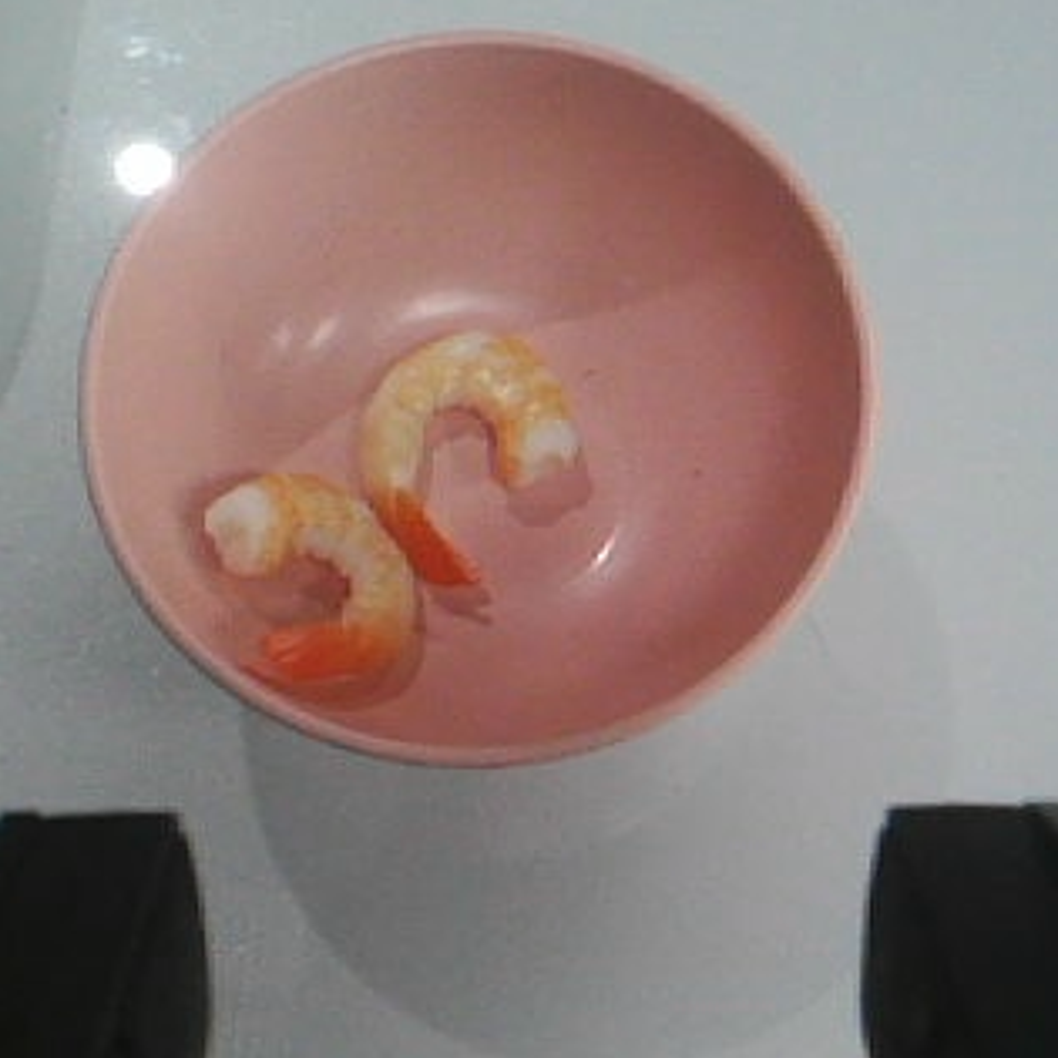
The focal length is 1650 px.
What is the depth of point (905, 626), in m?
0.330
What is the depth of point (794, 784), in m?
0.320
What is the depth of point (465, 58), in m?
0.307
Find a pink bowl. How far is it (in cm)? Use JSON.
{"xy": [518, 183], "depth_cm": 32.5}
